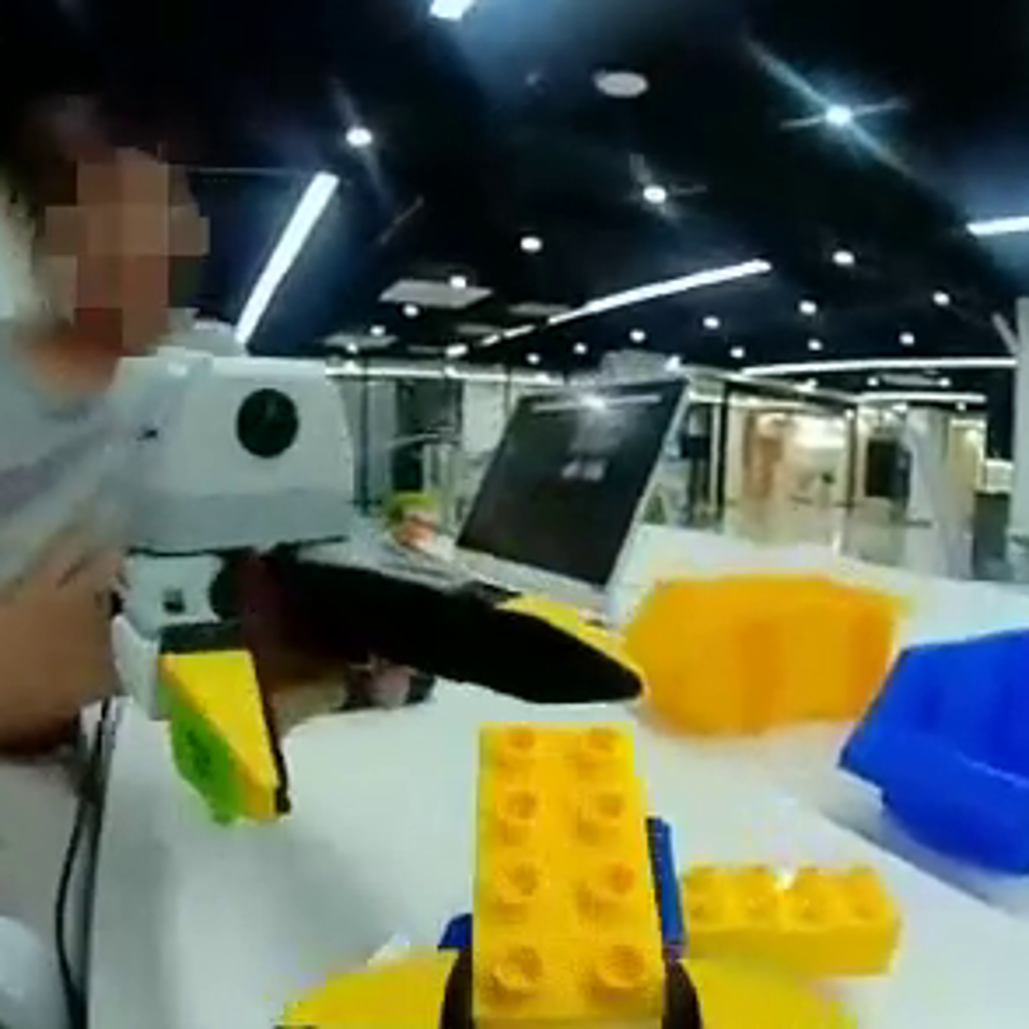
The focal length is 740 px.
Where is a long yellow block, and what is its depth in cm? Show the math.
Location: (561, 880)
Edge pixels: (474, 889), (656, 889)
Size in the image = 656 - 474 = 182 px
True size ≈ 3.0 cm
Depth = focal length × true size / size in the image = 740 × 3.0 / 182 = 12.2 cm
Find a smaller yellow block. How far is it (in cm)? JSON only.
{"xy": [789, 911], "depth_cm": 18.9}
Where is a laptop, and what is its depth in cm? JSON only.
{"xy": [568, 488], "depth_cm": 76.3}
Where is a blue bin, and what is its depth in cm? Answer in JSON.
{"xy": [1023, 740], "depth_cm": 36.9}
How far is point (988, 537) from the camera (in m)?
4.384
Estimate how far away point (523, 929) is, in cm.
11.0
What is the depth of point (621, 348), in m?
5.243
